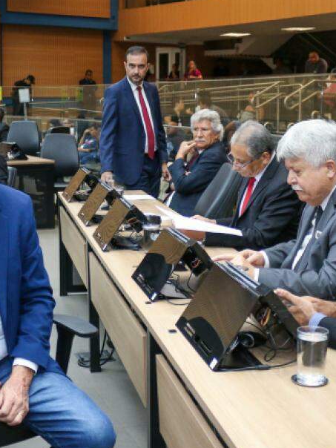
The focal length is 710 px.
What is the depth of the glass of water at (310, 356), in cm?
175.9
